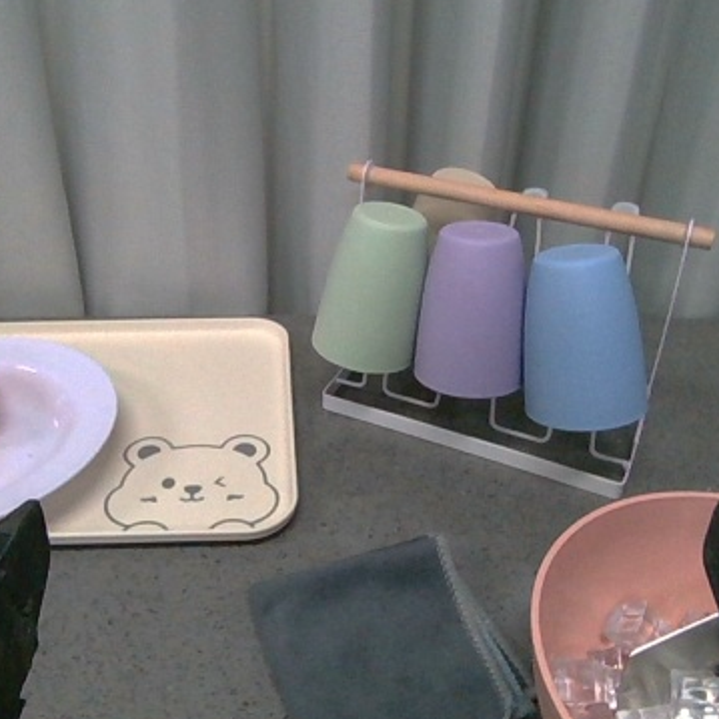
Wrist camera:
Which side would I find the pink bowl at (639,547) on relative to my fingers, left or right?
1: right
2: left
1
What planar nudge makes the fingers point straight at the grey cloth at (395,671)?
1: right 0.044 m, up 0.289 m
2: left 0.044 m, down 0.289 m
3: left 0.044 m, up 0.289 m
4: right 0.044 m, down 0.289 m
4
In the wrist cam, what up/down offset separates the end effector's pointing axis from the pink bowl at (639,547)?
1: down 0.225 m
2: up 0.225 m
1
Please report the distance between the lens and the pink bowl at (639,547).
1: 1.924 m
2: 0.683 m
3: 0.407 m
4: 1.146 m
3
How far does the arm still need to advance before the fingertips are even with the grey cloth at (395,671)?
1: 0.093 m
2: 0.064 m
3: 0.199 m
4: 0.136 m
3
